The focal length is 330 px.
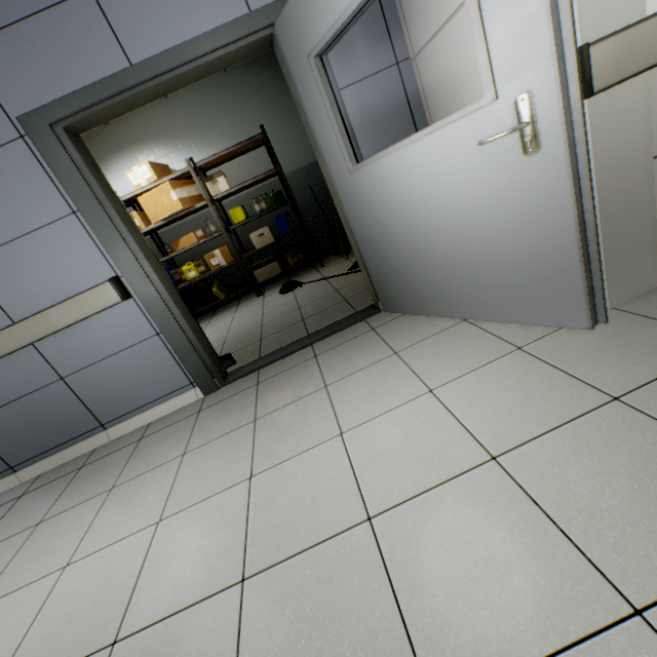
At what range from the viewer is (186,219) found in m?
5.73

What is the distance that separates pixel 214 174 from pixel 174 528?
494 centimetres

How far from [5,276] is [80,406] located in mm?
1080

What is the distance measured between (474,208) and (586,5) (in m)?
0.77

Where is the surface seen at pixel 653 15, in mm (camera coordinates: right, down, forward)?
(1228, -1181, 1241)

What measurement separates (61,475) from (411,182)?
10.8 ft

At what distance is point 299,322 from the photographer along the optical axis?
349cm

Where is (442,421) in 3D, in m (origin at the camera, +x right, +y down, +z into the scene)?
(0.50, 0.41, 1.45)

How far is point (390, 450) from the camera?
1.43 metres

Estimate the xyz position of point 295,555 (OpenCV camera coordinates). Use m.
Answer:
(-0.12, 0.81, 1.17)

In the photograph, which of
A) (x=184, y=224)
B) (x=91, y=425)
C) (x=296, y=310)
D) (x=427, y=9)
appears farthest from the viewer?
(x=184, y=224)

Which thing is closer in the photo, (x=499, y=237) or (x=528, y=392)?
(x=528, y=392)

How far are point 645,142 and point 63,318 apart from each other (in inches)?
138

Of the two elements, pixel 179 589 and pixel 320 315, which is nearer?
pixel 179 589

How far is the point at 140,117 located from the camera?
17.0 ft

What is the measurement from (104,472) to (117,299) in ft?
4.05

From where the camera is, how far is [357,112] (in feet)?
7.65

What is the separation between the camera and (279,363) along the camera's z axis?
8.99 feet

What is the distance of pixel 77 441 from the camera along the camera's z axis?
2742 mm

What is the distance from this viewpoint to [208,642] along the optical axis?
40.8 inches

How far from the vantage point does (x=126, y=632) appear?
1179 millimetres

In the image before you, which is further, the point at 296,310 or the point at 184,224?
the point at 184,224

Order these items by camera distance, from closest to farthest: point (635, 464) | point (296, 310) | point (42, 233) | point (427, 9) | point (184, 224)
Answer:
point (635, 464) < point (427, 9) < point (42, 233) < point (296, 310) < point (184, 224)
